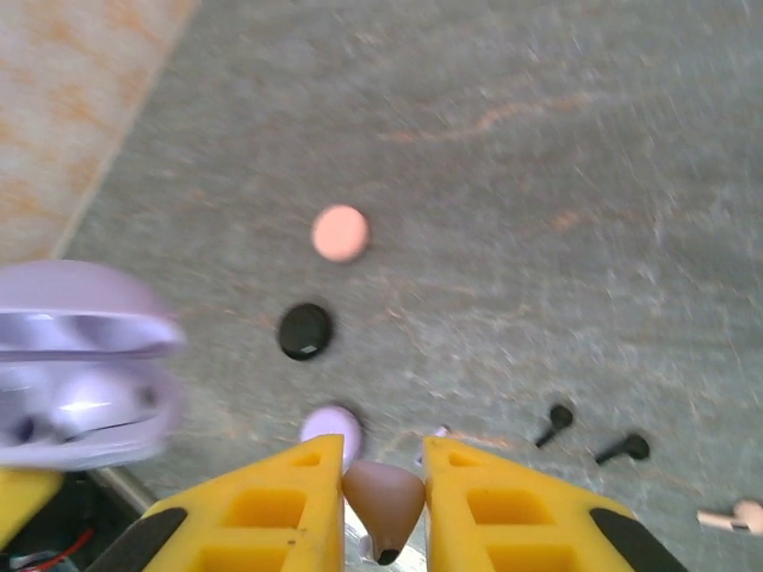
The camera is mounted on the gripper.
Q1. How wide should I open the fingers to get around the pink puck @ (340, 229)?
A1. roughly 2.0 in

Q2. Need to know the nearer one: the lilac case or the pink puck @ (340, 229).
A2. the lilac case

